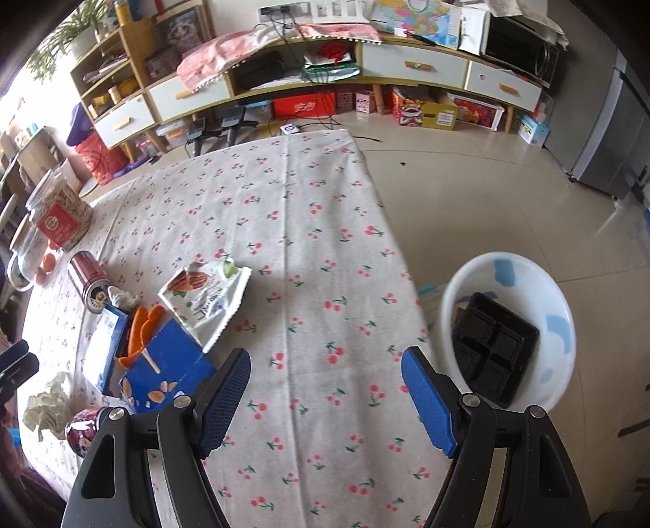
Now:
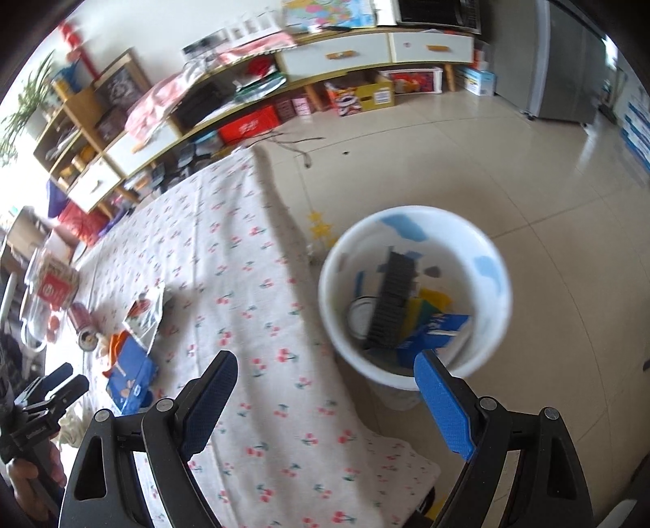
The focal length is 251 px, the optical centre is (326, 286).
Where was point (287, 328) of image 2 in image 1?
hidden
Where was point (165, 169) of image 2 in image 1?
[205, 125]
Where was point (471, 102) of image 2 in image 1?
[520, 147]
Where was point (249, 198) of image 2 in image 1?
[357, 188]
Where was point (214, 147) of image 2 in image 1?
[262, 117]
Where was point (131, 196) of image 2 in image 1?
[159, 144]
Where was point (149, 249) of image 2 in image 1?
[207, 207]
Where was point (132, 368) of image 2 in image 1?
[172, 365]
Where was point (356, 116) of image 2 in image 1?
[413, 129]
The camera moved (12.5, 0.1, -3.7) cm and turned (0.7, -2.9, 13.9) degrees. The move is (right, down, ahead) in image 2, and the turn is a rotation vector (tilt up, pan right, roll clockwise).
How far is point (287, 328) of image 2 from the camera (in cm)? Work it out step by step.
Same point in image 1: hidden, so can't triangulate
Depth ≈ 21.9 cm
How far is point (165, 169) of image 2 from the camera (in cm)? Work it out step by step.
Same point in image 1: (205, 125)
Lens distortion: too large to triangulate
Depth ≈ 90.2 cm
